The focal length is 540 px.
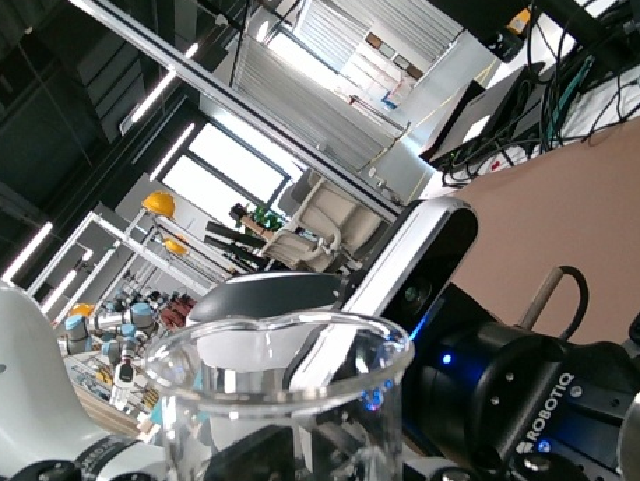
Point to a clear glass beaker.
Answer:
[277, 431]

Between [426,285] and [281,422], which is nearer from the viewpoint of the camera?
[281,422]

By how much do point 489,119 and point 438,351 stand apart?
89.9 centimetres

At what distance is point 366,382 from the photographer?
0.104 m

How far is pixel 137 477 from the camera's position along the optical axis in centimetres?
11.5

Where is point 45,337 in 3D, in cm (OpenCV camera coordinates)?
(-22.9, 8.1, 46.0)

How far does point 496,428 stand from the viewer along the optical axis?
19.6cm

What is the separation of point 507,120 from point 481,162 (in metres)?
0.097

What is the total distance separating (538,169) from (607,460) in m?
0.691

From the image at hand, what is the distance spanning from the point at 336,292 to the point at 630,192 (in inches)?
17.87

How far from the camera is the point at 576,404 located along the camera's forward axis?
19.1 centimetres

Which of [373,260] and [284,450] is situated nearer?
[284,450]

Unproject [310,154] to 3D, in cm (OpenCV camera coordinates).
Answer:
(-2.1, -21.0, 132.0)

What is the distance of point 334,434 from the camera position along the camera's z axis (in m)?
0.101

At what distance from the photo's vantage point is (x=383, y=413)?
0.351ft

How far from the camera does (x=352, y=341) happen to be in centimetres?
13.3

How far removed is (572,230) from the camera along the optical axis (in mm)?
618

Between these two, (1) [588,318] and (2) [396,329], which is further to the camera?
(1) [588,318]
